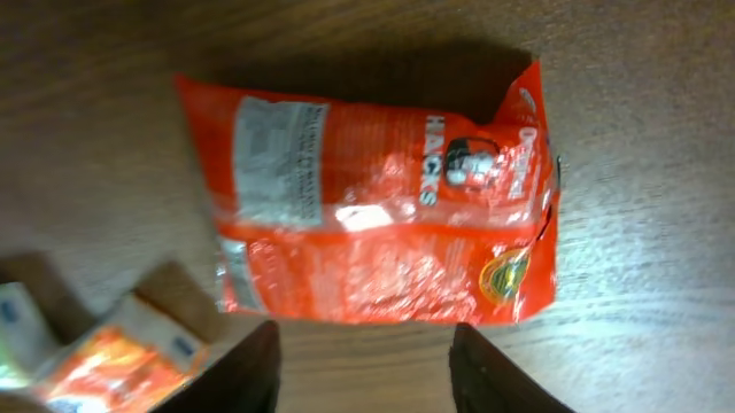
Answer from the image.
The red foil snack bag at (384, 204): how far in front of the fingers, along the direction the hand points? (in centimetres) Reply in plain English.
Around 4.5 centimetres to go.

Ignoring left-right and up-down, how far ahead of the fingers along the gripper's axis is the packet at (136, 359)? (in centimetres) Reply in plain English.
About 6.2 centimetres, forward only.

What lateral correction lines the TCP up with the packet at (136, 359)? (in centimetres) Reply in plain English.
11.3 centimetres left, more or less.

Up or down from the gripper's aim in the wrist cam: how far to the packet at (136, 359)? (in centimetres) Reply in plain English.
Should be 7.4 centimetres down.

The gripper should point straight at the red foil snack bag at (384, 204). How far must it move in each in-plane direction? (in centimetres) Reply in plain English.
That's 0.7 centimetres right and 1.8 centimetres up.

